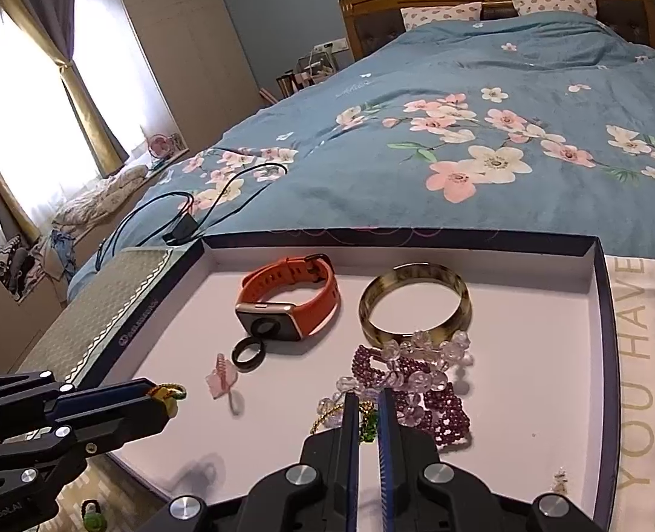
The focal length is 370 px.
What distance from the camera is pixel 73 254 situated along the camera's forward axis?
1734 mm

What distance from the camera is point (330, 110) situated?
953 millimetres

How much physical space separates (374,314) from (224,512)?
152 millimetres

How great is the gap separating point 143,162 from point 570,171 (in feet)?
8.213

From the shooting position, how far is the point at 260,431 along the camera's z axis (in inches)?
6.82

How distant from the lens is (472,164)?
1.436 feet

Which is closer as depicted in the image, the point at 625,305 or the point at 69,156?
the point at 625,305

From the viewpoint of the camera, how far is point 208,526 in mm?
62

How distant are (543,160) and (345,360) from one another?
0.406 m

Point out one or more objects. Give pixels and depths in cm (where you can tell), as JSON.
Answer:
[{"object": "green pendant", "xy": [93, 519], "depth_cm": 14.9}, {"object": "pink charm", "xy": [220, 378], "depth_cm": 20.1}, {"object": "black ring", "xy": [248, 352]}, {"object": "brown bangle", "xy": [413, 300]}, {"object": "orange watch", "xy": [286, 295]}]

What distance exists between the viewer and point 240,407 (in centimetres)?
19.0

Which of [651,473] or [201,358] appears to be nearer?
[651,473]

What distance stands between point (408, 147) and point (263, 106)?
2607mm

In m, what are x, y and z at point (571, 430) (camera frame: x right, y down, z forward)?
(0.101, 0.066, 0.118)

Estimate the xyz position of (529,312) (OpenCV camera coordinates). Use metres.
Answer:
(0.105, 0.023, 0.173)

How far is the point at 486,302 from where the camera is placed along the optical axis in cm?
18.9

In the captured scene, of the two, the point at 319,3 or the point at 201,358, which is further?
the point at 319,3

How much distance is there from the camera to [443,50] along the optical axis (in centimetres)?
134.5
